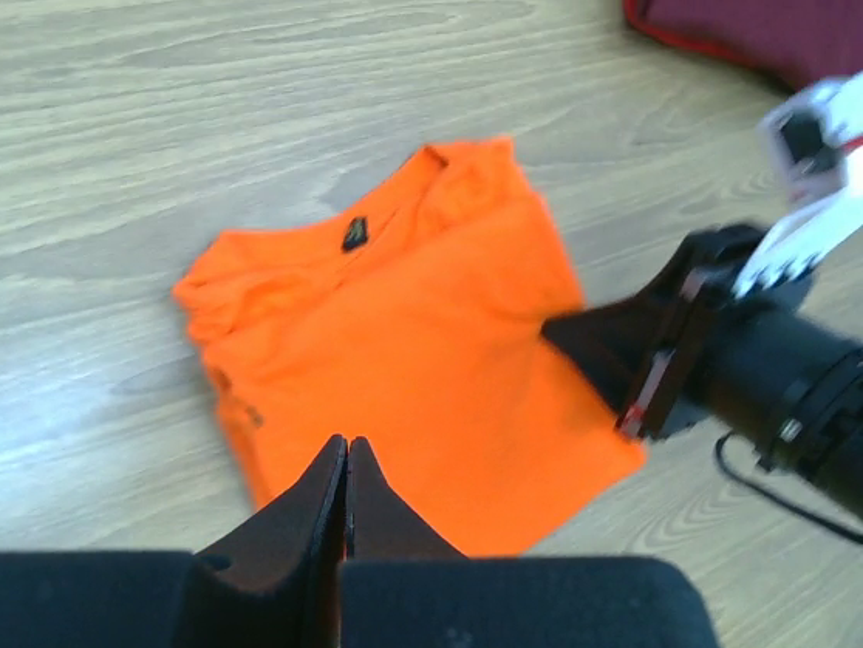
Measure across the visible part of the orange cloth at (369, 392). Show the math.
True span ≈ 22.2 cm
Edge pixels: (234, 450), (580, 303)
Apparent span = √((580 - 234)² + (450 - 303)²) = 376 px
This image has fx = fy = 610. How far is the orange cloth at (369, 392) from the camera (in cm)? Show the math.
Depth = focal length × true span / apparent span = 610 × 22.2 / 376 = 36.0 cm
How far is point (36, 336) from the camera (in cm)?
29.7
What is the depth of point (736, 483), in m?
0.451
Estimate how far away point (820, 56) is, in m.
0.449
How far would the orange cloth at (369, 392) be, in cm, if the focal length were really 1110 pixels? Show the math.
Depth = focal length × true span / apparent span = 1110 × 22.2 / 376 = 65.5 cm
